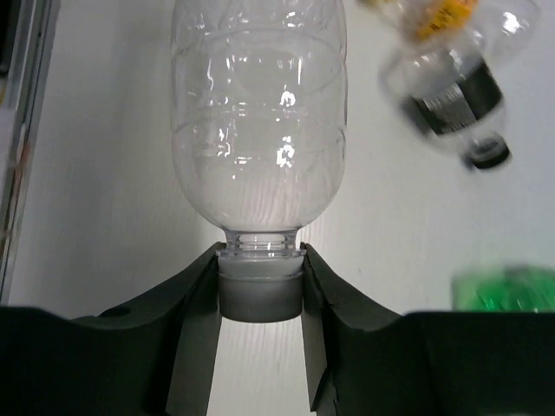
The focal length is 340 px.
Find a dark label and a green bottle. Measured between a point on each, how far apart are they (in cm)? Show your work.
Dark label: at (453, 108), depth ≈ 28.7 cm
Green bottle: at (523, 288), depth ≈ 30.8 cm
Gap across the image ≈ 17.5 cm
Depth gap = 30.8 - 28.7 = 2.1 cm
Straight-line distance = √(gap across the image² + depth gap²) = √(17.5² + 2.1²) = 17.6 cm
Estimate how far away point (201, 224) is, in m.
0.279
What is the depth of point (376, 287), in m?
0.313
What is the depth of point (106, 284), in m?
0.260
